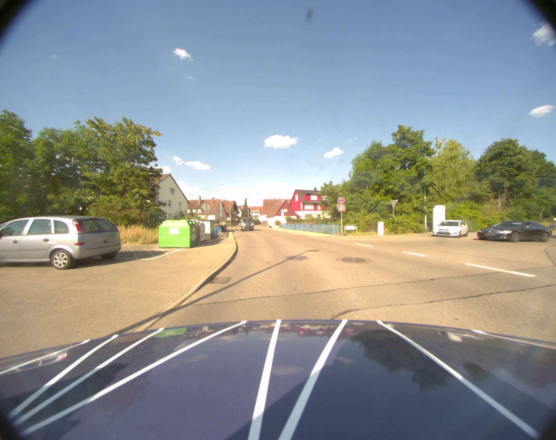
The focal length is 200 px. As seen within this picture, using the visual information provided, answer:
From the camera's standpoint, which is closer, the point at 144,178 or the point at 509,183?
the point at 144,178

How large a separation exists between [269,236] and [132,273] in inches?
540

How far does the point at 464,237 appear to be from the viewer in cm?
1800

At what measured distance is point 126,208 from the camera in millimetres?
18979

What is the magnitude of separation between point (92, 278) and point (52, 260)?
4.62 feet

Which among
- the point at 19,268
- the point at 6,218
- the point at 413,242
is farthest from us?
the point at 6,218

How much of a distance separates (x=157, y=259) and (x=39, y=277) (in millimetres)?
3075

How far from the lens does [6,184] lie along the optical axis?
1722cm

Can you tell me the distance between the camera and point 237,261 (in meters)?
8.12

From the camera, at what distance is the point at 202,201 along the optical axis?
227 ft

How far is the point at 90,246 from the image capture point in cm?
609

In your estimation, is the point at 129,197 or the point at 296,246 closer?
the point at 296,246

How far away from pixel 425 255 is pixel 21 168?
1172 inches

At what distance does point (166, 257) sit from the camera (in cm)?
833

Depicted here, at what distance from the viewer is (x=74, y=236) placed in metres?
5.80

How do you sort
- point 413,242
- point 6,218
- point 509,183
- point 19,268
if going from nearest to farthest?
1. point 19,268
2. point 413,242
3. point 6,218
4. point 509,183

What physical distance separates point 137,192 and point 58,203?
19.5 ft

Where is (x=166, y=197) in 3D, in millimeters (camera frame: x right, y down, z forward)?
(-21965, -4737, 38018)

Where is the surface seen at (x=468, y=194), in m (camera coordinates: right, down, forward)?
(28.29, -4.05, 29.10)

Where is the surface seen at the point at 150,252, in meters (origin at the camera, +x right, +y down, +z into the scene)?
(-6.29, 1.47, 9.56)

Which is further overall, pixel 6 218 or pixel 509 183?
pixel 509 183

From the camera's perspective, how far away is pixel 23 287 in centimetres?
473

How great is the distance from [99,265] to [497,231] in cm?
2288
